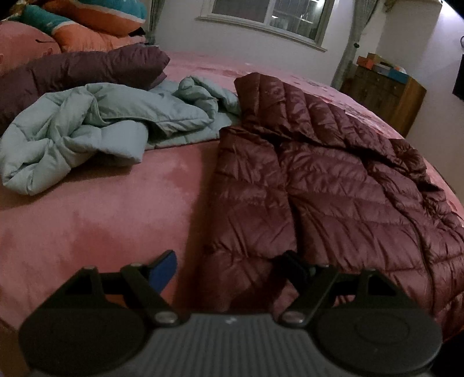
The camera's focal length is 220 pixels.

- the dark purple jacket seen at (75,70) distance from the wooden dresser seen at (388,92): 225.7 centimeters
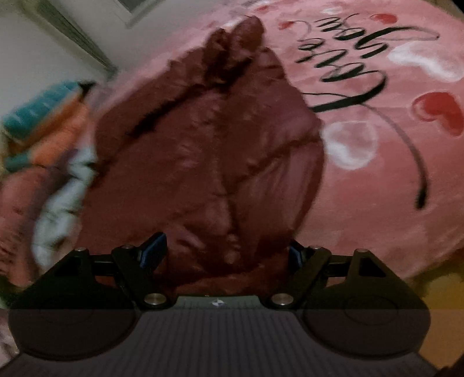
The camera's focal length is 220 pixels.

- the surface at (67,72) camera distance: 173.0 centimeters
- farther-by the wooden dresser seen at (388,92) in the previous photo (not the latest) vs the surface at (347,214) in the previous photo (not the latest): 120.5 centimeters
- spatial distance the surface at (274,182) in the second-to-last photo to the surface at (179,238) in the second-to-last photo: 12.0 centimeters
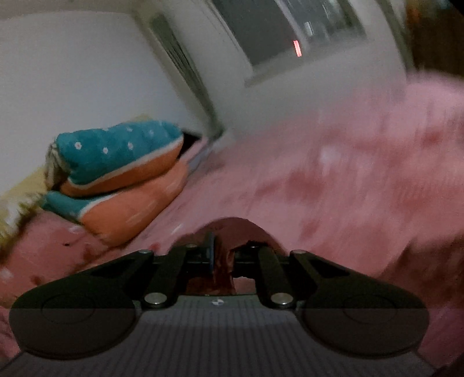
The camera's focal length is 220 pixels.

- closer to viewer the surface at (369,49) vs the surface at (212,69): The surface at (369,49)
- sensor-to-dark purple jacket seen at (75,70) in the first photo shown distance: 21.0 centimeters
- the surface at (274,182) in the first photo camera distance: 23.5 centimeters
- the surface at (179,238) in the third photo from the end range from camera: 17.8 centimeters
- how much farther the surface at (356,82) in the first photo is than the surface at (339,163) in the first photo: 161.3 centimeters
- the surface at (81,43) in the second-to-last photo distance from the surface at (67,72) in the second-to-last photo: 41.6 centimeters
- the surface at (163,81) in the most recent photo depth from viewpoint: 209.1 centimeters
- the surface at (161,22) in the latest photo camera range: 184.5 centimeters
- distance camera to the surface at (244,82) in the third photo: 211.4 centimeters
